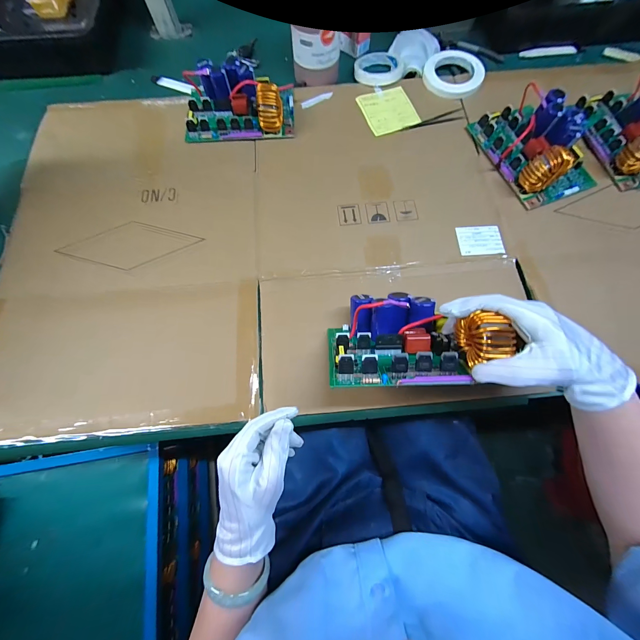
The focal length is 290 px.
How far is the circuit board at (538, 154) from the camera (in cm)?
47.8
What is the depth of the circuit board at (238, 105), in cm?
52.0
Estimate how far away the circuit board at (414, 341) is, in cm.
34.4
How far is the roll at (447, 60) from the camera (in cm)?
56.1
